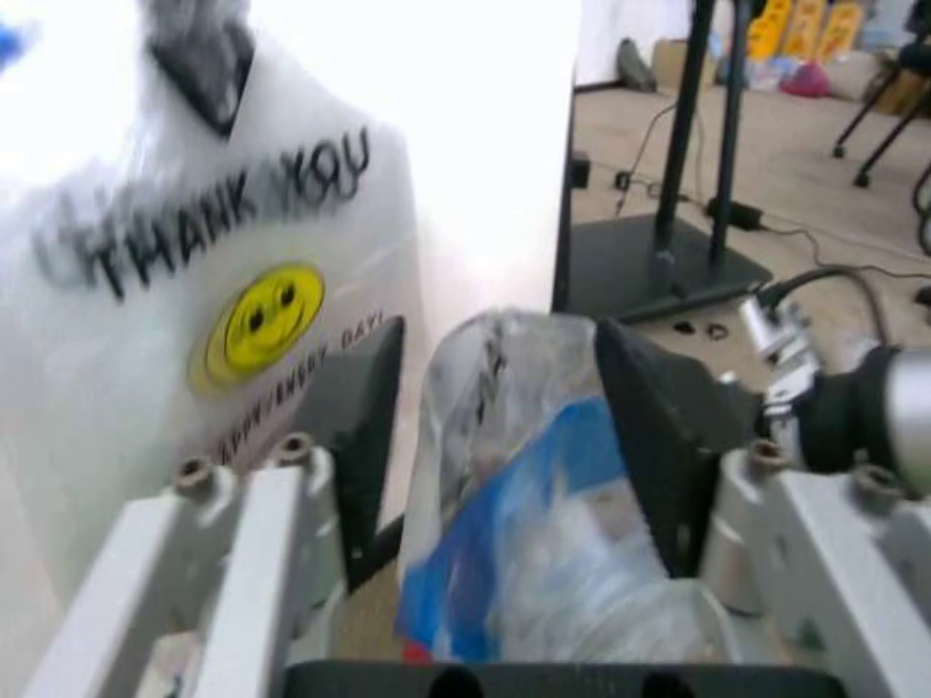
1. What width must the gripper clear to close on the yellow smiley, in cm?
Just about 6.2 centimetres.
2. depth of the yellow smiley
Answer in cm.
I'd estimate 42.4 centimetres.
